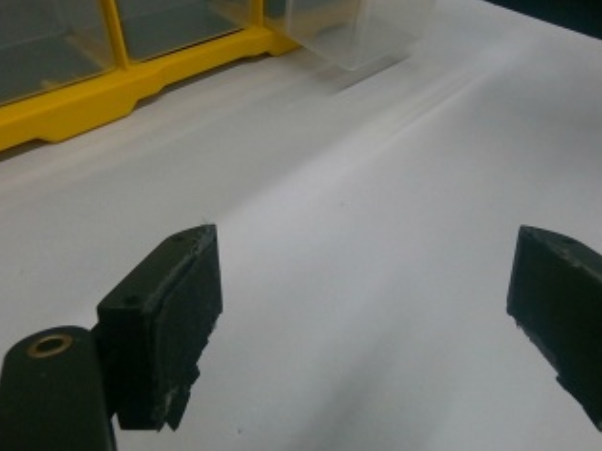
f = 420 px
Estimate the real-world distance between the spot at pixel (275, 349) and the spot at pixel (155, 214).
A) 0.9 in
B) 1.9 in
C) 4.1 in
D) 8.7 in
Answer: C
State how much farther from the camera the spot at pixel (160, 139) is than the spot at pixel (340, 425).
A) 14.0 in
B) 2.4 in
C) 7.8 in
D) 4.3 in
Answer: D
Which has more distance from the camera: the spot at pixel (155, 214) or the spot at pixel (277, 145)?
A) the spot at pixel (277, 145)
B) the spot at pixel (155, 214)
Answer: A
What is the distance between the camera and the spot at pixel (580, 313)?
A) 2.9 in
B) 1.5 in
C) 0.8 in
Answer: A
